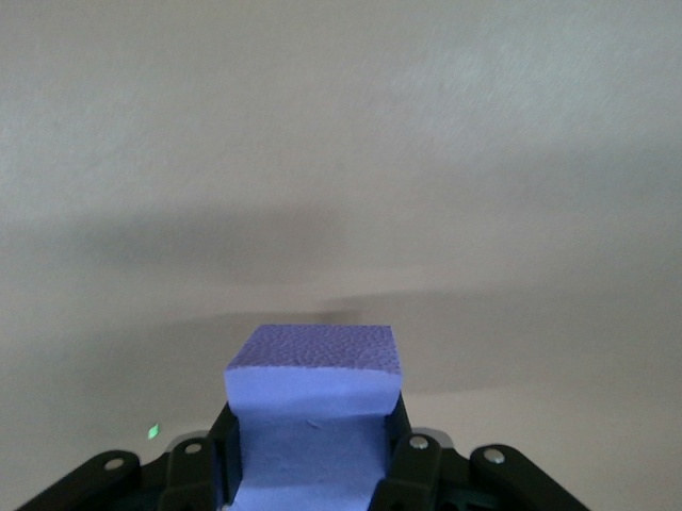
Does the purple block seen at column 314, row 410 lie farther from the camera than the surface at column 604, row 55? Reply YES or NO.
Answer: NO.
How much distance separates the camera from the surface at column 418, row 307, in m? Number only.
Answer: 0.231
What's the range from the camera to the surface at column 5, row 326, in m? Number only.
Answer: 0.229
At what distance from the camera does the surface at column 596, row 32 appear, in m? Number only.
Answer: 0.200
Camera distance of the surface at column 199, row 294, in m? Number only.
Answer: 0.225
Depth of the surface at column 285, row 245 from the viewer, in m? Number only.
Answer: 0.221
